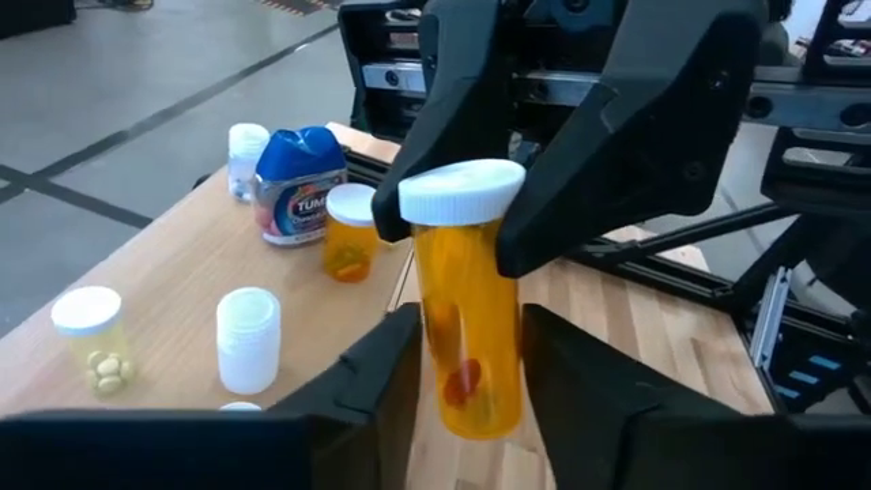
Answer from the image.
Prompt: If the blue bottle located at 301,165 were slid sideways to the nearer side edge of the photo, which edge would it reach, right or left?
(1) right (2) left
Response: 2

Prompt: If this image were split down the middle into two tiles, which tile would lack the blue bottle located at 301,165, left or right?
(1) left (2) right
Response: 2

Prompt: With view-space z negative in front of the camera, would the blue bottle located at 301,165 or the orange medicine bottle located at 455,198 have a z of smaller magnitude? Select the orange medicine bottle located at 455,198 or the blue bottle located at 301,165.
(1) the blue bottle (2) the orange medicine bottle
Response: 2

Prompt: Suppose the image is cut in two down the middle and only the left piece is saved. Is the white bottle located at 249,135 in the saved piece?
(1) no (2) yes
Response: 2

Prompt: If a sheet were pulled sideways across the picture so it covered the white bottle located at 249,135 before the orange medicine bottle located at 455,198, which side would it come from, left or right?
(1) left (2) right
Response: 1

